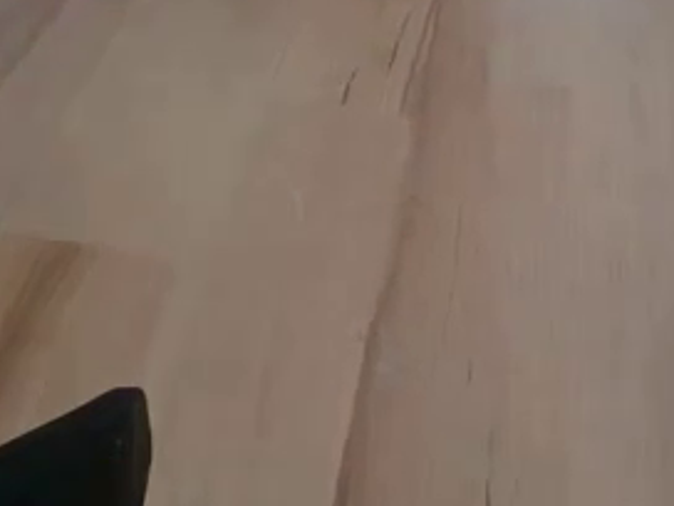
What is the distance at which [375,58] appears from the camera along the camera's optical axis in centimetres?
24.9

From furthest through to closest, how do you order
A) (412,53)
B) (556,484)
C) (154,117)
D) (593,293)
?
1. (412,53)
2. (154,117)
3. (593,293)
4. (556,484)

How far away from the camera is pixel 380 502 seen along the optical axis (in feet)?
0.533

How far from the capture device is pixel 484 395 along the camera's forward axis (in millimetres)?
179

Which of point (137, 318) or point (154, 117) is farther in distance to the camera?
point (154, 117)

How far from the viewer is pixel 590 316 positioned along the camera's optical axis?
0.636 feet

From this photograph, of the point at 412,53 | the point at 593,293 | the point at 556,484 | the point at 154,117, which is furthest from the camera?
the point at 412,53

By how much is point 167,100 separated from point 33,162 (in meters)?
0.041

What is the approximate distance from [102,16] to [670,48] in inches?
7.14

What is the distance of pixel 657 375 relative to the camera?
7.28 inches

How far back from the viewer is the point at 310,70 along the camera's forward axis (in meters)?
0.243

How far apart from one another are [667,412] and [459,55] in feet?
0.420

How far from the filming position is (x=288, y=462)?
0.167m

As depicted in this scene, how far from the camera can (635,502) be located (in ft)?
0.542

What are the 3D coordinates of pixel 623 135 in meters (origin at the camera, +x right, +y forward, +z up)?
(0.084, 0.235, 0.035)

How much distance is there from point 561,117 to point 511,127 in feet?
0.054

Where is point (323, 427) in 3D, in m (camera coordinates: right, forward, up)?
(-0.003, 0.172, -0.038)

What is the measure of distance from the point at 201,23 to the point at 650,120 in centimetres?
14.0

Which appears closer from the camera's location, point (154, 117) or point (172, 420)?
point (172, 420)

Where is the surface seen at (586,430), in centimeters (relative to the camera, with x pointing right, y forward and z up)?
(5.6, 17.5, -4.0)

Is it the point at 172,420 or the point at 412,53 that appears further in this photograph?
the point at 412,53

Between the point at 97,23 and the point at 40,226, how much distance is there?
0.261 feet

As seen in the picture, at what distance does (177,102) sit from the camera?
231mm
